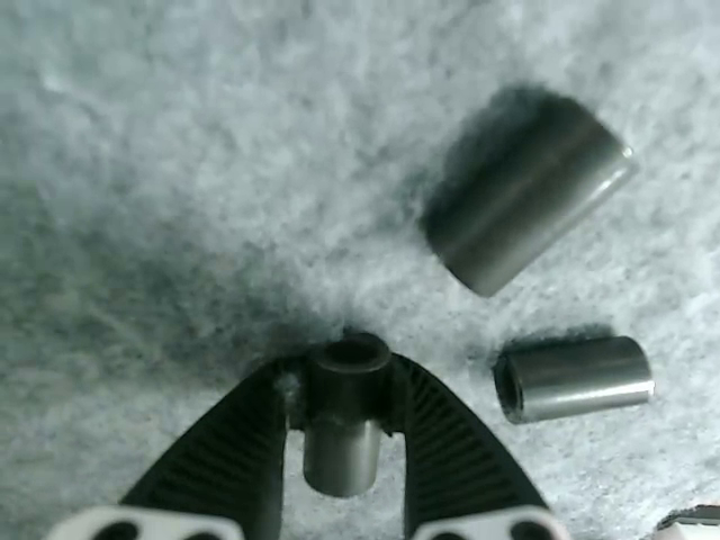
Q1. What is the true 3D distance from pixel <41, 401> to the dark metal sleeve @ <343, 422> (inches)? Tell me briefly.
A1. Measured point to point, pixel <41, 401> and the dark metal sleeve @ <343, 422> are 2.6 inches apart.

Q2. Is the gap between the camera and the dark metal sleeve @ <343, 422> smaller than 1.7 inches? (yes/no)
A2. No

Q3. What is the distance between the camera and pixel <338, 510> (inches)? Tell me briefly.
A3. Pixel <338, 510> lies at roughly 6.3 inches from the camera.

Q4. Which of pixel <115, 46> or pixel <672, 492> is the shorter distance from the camera? Tell me briefly.
A4. In the depth comparison of pixel <115, 46> and pixel <672, 492>, the closer one is pixel <115, 46>.

Q5. How far from the camera would you say pixel <664, 78> is (inches)? Tell me briefly.
A5. Pixel <664, 78> has a depth from the camera of 3.5 inches.

Q6. What depth would a depth sensor at the camera report for pixel <475, 140> (inches)? Tell me briefly.
A6. The distance from the camera to pixel <475, 140> is 3.6 inches.

Q7. Work out how far pixel <672, 492> is from pixel <115, 46>. Give it in inches. Tell me briefly.
A7. The distance from pixel <672, 492> to pixel <115, 46> is 9.1 inches.

Q8. Depth of pixel <277, 423> from the viewer (inches)? Tell me briefly.
A8. In this image, the depth of pixel <277, 423> is roughly 3.9 inches.

